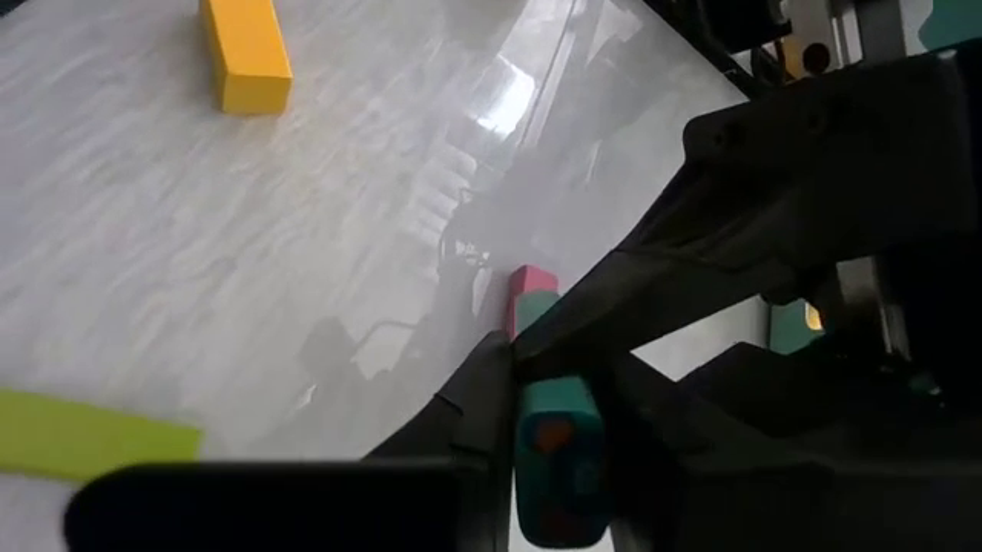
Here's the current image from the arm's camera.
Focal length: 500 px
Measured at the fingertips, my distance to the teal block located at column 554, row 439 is 3.4 centimeters.
